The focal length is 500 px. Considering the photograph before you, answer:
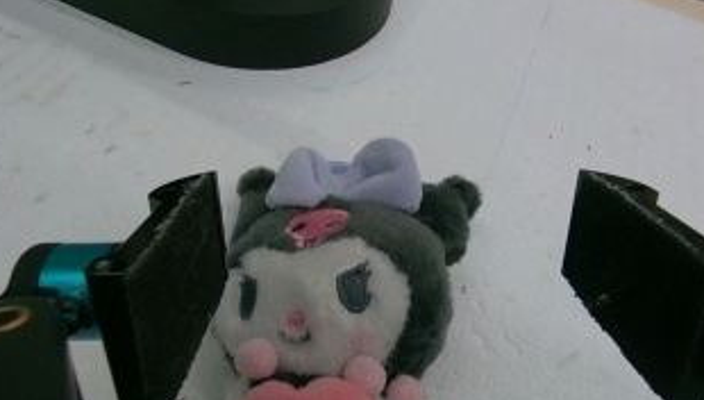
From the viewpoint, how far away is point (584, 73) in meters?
0.28

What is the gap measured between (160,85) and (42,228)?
0.284ft

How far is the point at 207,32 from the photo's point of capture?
23.5 centimetres

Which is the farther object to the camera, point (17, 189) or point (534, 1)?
point (534, 1)

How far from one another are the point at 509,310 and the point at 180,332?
0.13m

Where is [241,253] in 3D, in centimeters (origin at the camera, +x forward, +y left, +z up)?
(13.6, 3.0, -1.5)

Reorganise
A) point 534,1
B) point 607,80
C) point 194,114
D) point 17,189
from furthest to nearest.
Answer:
point 534,1
point 607,80
point 194,114
point 17,189

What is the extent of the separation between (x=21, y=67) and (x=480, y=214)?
0.22 meters

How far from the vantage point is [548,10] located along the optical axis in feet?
1.03

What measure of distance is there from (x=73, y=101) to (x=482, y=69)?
0.20m

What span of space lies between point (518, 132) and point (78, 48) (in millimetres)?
216

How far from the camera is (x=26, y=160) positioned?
0.649ft

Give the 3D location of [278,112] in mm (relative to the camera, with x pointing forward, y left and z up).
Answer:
(230, 34, 40)

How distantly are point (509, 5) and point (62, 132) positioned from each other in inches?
10.17

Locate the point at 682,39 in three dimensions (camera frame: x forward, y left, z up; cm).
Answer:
(30.9, -20.6, 9.9)

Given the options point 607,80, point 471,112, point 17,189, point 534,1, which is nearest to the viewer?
point 17,189

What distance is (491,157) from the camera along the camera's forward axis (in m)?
0.23

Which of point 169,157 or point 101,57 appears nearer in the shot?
point 169,157

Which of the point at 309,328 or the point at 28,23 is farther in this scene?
the point at 28,23

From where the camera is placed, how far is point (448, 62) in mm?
268

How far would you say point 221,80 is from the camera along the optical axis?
239 millimetres

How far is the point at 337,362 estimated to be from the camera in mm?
115

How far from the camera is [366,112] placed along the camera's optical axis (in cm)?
23.7
